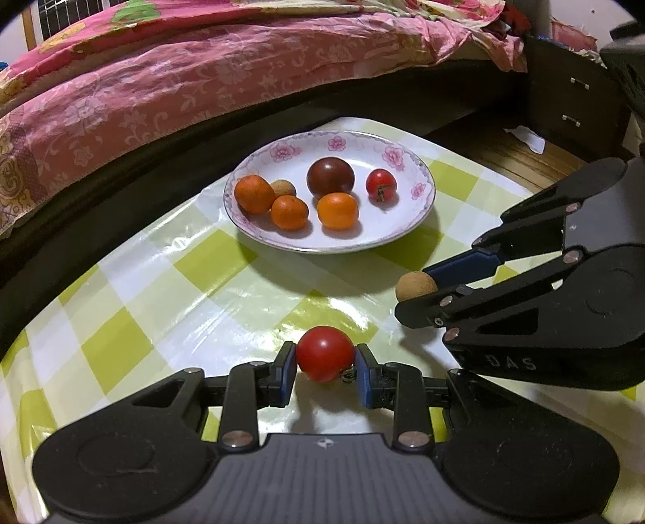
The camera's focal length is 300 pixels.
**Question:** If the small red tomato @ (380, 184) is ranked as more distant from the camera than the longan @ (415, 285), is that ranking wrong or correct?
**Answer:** correct

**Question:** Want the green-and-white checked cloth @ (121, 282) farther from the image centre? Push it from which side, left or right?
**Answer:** right

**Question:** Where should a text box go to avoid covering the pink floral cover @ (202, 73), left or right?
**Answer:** right

